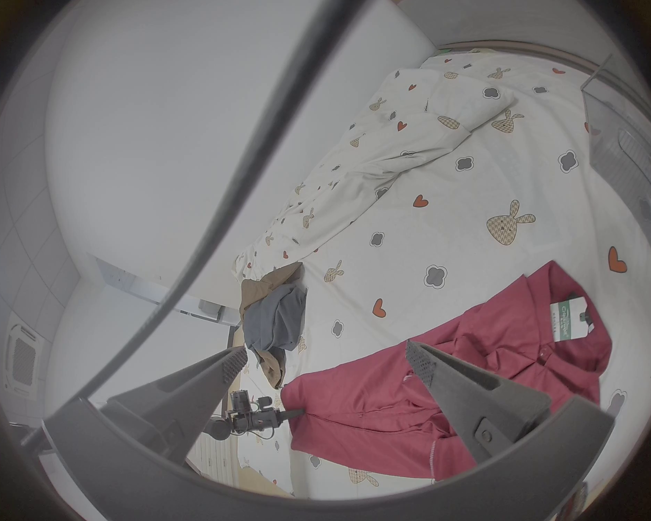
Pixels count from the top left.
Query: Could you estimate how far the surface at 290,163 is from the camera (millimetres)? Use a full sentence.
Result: Relative to the camera, the surface at 290,163 sits at a depth of 926 mm.
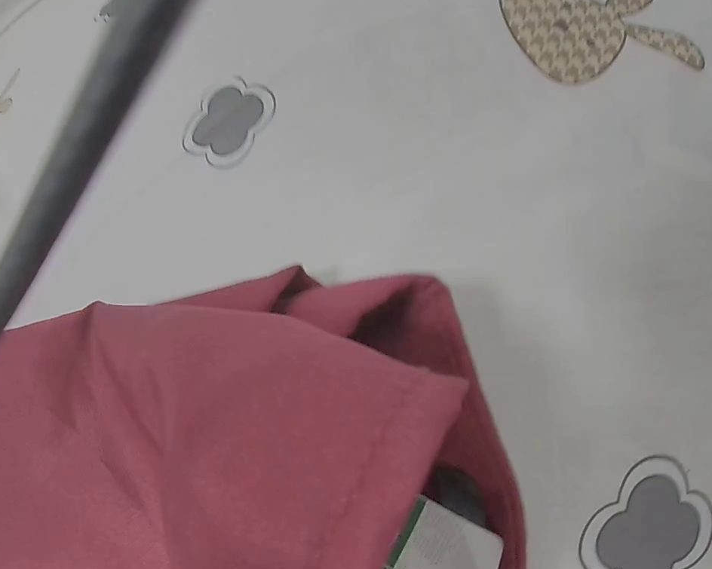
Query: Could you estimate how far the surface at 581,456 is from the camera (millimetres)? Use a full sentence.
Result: Relative to the camera, the surface at 581,456 sits at a depth of 111 mm.
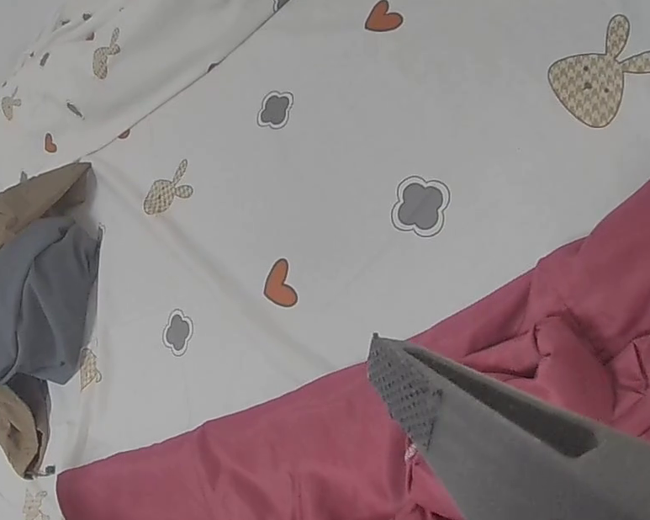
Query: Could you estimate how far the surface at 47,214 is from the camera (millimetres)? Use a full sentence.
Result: Relative to the camera, the surface at 47,214 sits at a depth of 590 mm.
